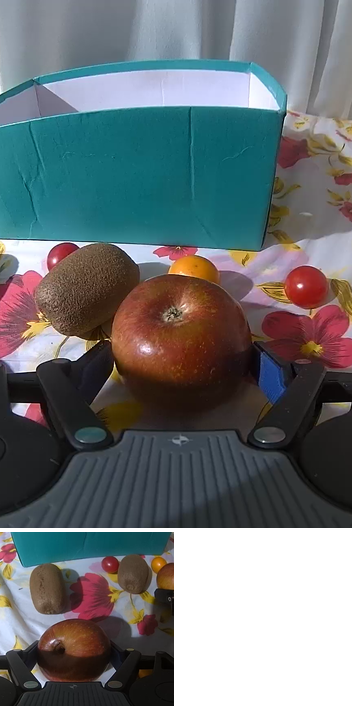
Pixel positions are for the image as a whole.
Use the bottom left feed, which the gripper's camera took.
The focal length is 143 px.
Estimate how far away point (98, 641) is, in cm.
10.9
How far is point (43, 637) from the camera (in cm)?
11.6
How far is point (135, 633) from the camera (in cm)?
16.8
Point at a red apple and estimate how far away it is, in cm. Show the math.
Pixel: (74, 645)
Edge pixels: (37, 650), (111, 650)
Apparent size = 111 - 37 = 74 px
Actual size: about 6.0 cm
Depth = focal length * actual size / apparent size = 143 * 6.0 / 74 = 11.6 cm
